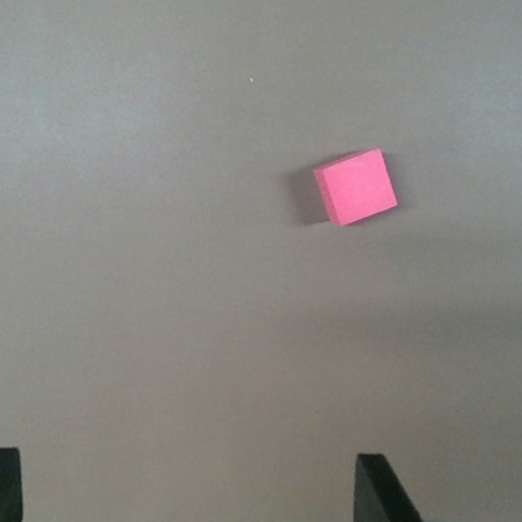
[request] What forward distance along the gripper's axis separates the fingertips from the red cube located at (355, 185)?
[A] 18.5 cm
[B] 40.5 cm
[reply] [B]
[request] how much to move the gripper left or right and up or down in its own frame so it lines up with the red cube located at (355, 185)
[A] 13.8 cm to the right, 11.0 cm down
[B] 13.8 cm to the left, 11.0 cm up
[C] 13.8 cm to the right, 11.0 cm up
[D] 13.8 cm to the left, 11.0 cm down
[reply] [C]
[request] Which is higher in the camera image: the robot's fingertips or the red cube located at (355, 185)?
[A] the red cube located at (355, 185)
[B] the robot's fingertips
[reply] [A]
